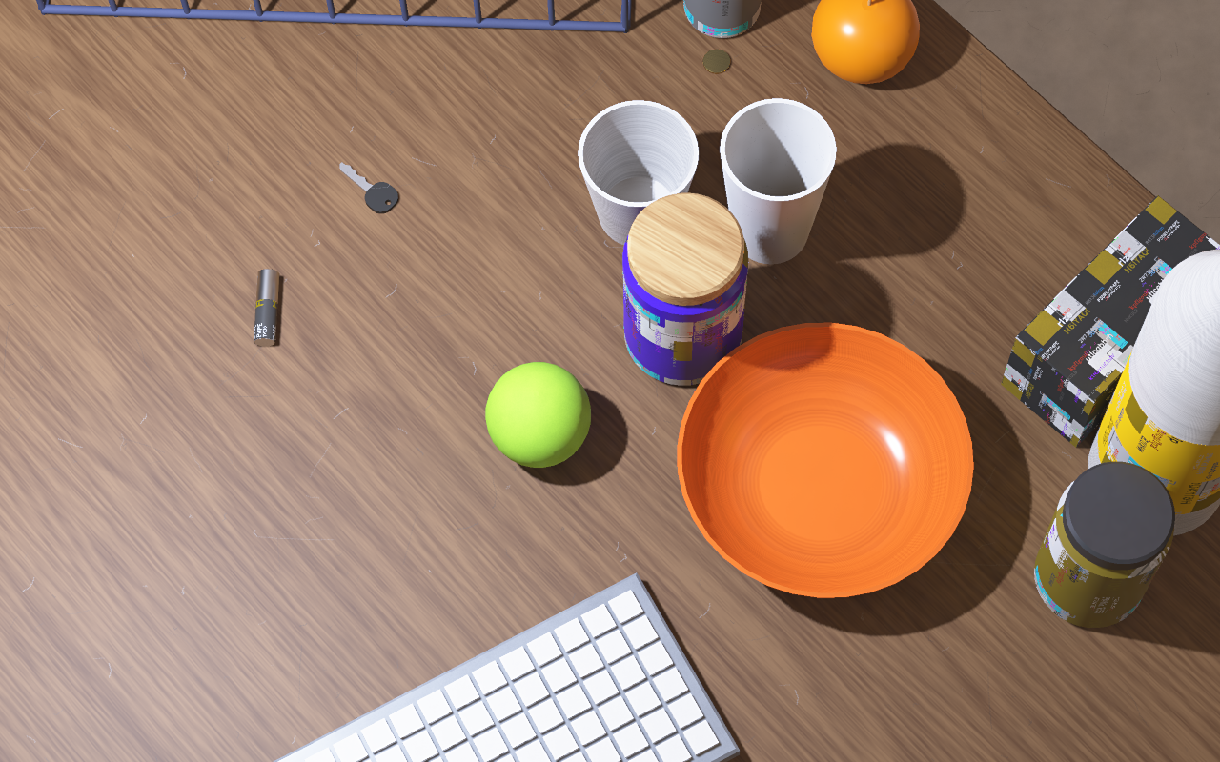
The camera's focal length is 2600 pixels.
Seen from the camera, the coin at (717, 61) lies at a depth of 1.78 m.
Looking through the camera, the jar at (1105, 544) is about 1.51 m away.
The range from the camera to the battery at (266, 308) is 1.69 m.
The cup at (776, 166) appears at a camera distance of 1.70 m.
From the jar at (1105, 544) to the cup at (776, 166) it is 0.35 m.
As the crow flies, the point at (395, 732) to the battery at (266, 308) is 0.30 m.
